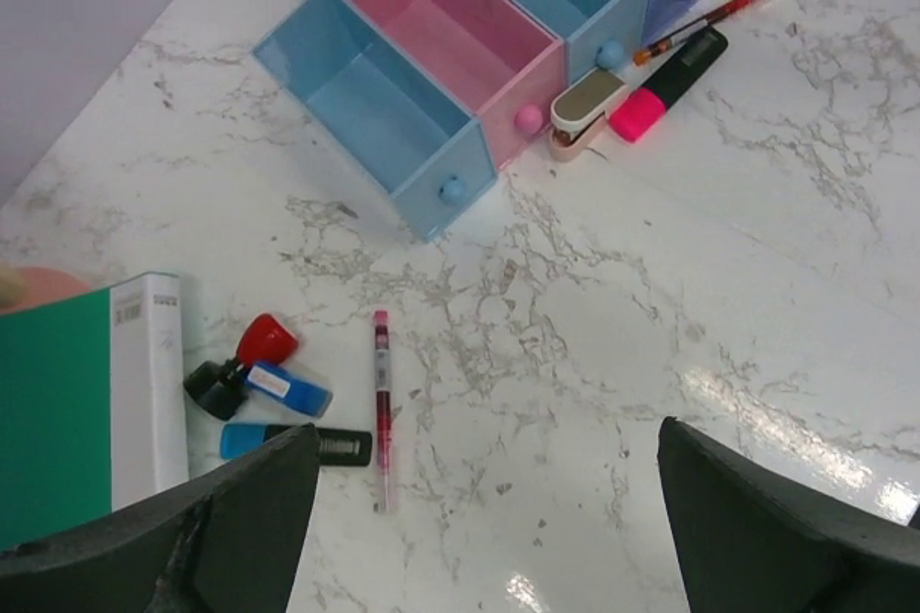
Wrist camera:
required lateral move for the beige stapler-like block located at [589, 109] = Right.
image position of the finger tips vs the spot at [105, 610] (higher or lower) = Higher.
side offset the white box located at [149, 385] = Left by 22.8 cm.
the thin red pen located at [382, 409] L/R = Left.
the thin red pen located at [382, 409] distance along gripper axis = 15.5 cm.
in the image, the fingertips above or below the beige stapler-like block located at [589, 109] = Below.
